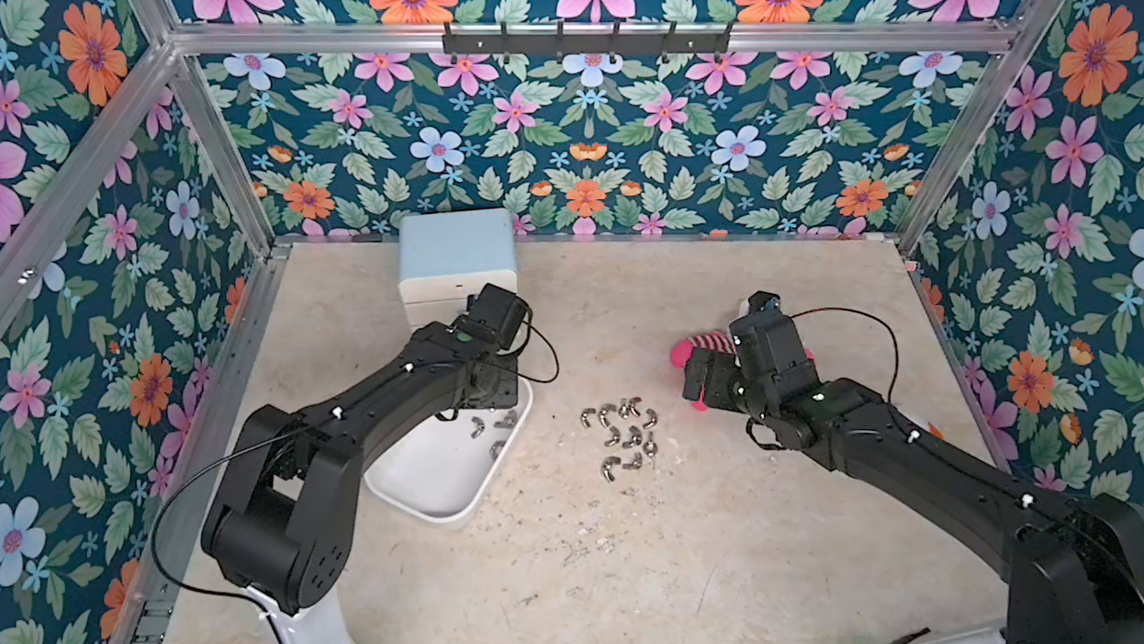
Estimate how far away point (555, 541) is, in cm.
88.3
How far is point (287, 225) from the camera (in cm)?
124.5
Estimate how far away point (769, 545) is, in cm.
88.7
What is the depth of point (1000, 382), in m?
1.015
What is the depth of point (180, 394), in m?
1.028
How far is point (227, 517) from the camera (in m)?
0.500
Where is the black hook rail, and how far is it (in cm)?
(674, 40), 93.4 cm
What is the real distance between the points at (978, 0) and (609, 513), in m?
0.867
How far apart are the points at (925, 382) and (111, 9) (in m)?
1.265
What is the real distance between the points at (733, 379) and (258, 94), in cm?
81.8
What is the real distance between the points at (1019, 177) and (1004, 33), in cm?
20.4
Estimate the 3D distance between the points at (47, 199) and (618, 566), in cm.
78.9
